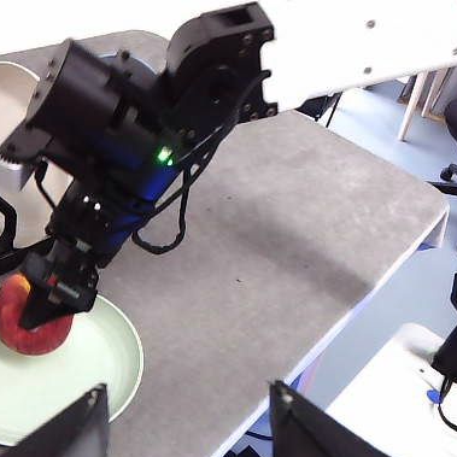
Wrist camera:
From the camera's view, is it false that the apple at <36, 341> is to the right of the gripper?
yes
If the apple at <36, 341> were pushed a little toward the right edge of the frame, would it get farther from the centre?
no
